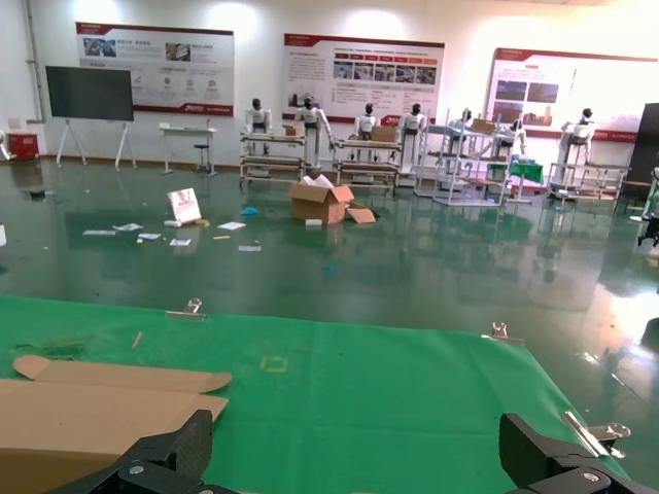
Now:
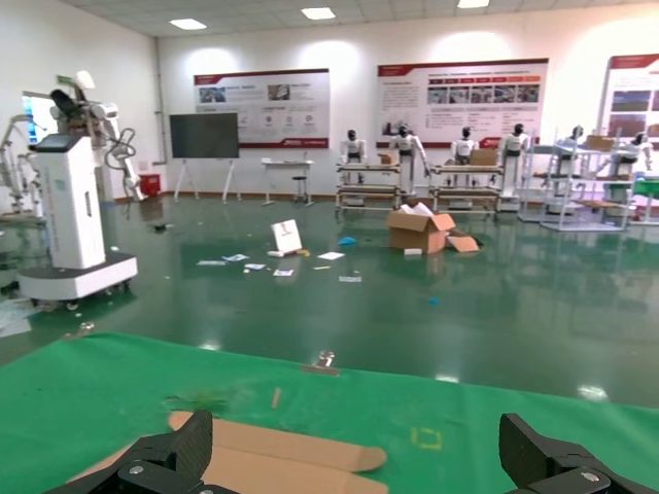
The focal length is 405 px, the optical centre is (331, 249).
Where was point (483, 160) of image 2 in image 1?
[383, 136]
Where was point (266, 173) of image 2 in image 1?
[164, 139]
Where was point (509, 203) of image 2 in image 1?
[406, 179]
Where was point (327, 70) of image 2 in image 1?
[232, 33]
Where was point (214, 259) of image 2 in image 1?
[103, 229]
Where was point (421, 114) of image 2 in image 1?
[327, 88]
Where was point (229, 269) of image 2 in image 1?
[120, 239]
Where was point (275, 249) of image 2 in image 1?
[172, 219]
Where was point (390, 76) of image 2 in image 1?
[297, 46]
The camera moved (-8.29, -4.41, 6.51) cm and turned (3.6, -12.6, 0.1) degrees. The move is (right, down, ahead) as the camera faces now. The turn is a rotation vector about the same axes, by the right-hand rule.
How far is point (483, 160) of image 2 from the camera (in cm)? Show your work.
Same point in image 1: (383, 136)
Lens distortion: small
Corrected for the turn = (383, 136) rotated by (-3.6, 12.6, -0.1) degrees = (476, 158)
Shift in x = 476 - 483 = -7 px, too small to triangulate
Depth by eye ≈ 652.6 cm
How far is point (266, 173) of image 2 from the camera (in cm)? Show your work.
Same point in image 1: (164, 139)
Lens distortion: small
Corrected for the turn = (164, 139) rotated by (-3.6, 12.6, -0.1) degrees = (262, 172)
Shift in x = 262 - 266 = -4 px, too small to triangulate
Depth by eye ≈ 777.4 cm
